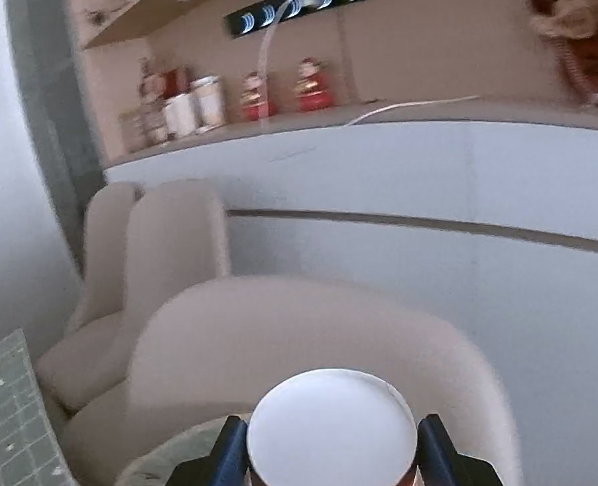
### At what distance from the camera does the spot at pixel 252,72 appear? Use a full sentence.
The distance from the camera to the spot at pixel 252,72 is 116.3 cm.

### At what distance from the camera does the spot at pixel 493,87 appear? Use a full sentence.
The distance from the camera to the spot at pixel 493,87 is 78.8 cm.

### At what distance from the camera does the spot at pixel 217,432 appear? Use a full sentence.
The distance from the camera to the spot at pixel 217,432 is 31.3 cm.

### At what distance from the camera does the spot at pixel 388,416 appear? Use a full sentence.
The distance from the camera to the spot at pixel 388,416 is 11.2 cm.

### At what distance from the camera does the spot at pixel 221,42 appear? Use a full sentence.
The distance from the camera to the spot at pixel 221,42 is 119.7 cm.

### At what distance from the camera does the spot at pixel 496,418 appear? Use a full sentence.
The distance from the camera to the spot at pixel 496,418 is 22.1 cm.

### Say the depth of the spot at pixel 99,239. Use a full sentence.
The distance between the camera and the spot at pixel 99,239 comes out to 130.9 cm.

